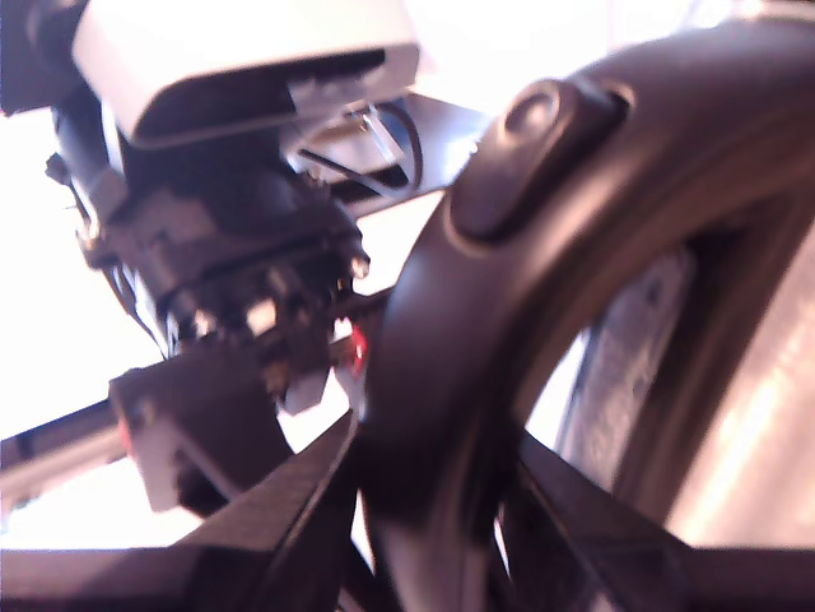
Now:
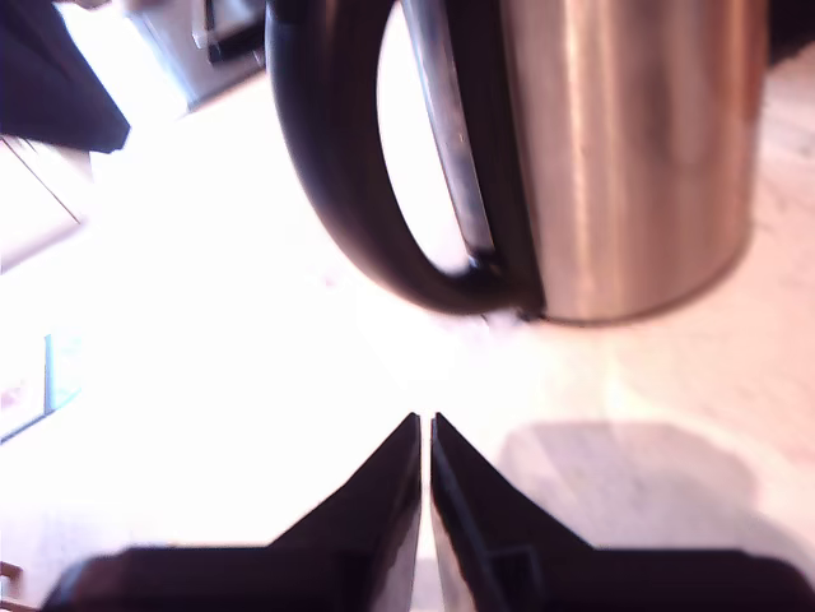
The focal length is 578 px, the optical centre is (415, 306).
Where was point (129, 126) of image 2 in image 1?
moved
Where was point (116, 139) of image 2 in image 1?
moved
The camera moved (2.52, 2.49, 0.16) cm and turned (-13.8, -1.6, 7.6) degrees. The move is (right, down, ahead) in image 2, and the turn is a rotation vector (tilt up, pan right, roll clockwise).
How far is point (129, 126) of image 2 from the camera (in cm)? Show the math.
Match in image 1: it moved, so can't triangulate
Depth by eye ≈ 19.9 cm
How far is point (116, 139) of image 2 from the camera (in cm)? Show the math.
Match in image 1: it moved, so can't triangulate
Depth by eye ≈ 19.6 cm
